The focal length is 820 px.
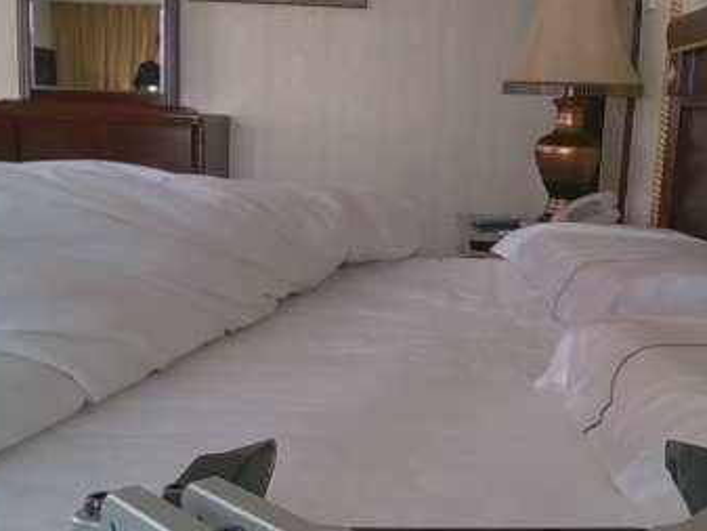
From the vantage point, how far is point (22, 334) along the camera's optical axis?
0.82 m

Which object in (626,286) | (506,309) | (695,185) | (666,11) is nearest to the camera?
(626,286)

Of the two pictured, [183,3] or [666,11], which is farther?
[183,3]

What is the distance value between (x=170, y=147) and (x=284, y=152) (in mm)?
617

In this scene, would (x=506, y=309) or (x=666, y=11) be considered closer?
(x=506, y=309)

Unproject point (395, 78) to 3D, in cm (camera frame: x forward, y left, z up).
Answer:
(380.3, -19.8, 86.2)

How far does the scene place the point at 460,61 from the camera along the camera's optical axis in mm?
3769

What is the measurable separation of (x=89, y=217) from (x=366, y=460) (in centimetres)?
41.6

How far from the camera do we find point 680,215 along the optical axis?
1.98 m

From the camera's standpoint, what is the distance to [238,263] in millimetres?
1206

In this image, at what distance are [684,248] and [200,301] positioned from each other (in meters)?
0.94

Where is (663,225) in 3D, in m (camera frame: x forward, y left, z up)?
(2.069, -0.806, 0.103)

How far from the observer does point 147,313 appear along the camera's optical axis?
997mm

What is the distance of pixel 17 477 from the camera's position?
763 mm

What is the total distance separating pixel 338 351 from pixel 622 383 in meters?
0.46

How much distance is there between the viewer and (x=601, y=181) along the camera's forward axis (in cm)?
273.5

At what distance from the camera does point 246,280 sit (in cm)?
123.4

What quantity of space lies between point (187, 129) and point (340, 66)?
2.654 ft

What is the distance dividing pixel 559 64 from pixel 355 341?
1488 mm

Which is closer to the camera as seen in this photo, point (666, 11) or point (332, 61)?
point (666, 11)

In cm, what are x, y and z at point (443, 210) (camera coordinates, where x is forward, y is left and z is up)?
(389.0, -43.2, 25.8)

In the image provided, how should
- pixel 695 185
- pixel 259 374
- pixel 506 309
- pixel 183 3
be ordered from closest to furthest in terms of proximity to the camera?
pixel 259 374, pixel 506 309, pixel 695 185, pixel 183 3

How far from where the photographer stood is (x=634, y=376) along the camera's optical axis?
0.83 meters
